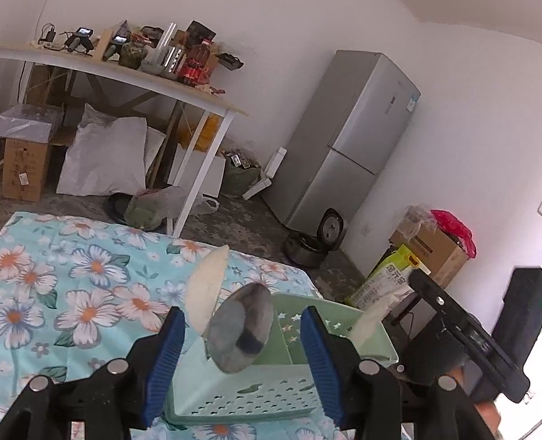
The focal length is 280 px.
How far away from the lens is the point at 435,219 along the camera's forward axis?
1.458 m

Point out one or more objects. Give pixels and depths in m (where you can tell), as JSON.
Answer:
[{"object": "grey spoon", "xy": [241, 331]}, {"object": "white spoon", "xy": [207, 291], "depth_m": 0.149}, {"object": "flowered tablecloth", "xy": [59, 286], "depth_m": 0.219}, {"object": "grey fridge", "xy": [351, 147], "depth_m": 1.905}, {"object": "cluttered white desk", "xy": [104, 66], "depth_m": 0.697}, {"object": "pale green basket", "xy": [275, 394], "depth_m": 0.185}]

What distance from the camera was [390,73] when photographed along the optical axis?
1.677m

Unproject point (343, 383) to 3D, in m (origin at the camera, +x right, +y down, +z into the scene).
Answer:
(0.023, 0.047, 0.070)

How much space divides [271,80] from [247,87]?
0.204 metres

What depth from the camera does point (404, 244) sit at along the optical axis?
1526 millimetres

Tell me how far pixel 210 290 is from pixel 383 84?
2057 mm

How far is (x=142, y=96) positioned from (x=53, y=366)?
1778 millimetres

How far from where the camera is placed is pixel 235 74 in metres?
1.872

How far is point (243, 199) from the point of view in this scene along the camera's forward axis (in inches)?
86.15

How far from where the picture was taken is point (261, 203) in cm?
232.3

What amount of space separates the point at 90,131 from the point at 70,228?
3.377ft

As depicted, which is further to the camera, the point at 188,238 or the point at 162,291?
the point at 188,238

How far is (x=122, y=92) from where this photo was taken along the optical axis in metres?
1.539

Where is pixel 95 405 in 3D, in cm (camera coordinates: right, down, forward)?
(-4.4, 4.7, 4.8)

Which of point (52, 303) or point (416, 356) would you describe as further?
point (416, 356)

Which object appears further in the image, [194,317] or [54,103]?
[54,103]

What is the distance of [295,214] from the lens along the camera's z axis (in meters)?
2.038
